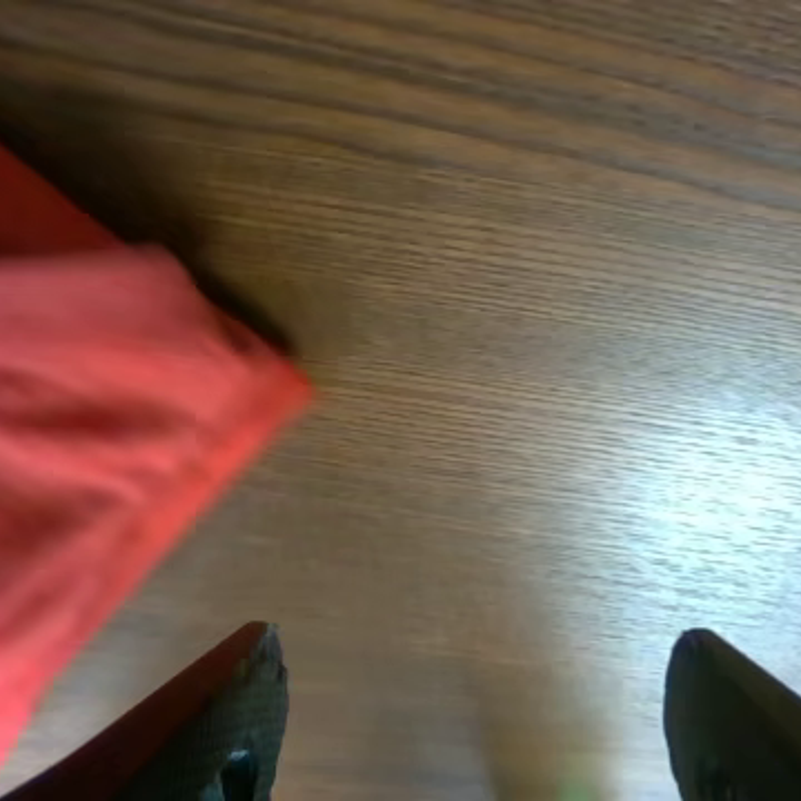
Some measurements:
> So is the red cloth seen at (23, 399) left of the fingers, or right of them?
left
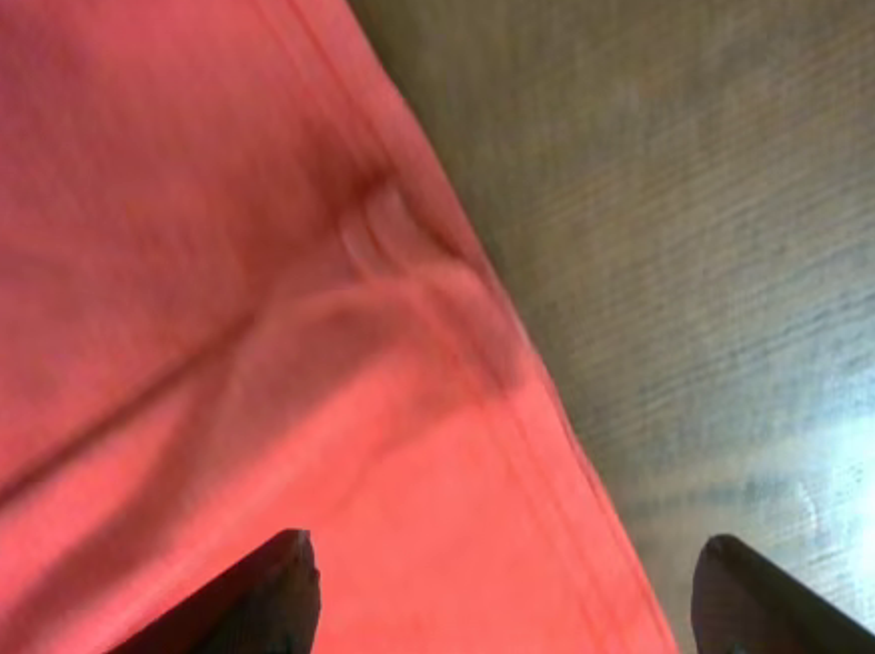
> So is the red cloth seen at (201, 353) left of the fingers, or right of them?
left
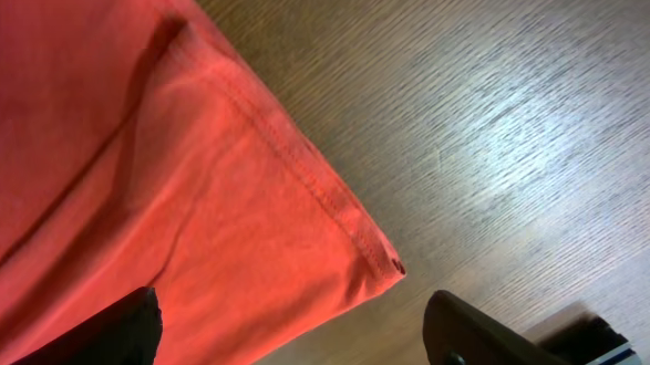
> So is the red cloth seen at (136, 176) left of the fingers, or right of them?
left
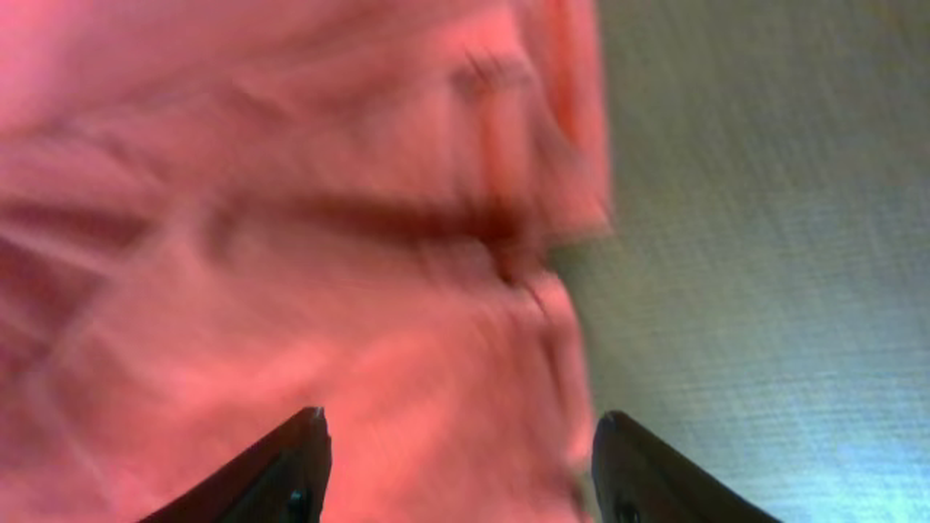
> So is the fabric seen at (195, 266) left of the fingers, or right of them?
left
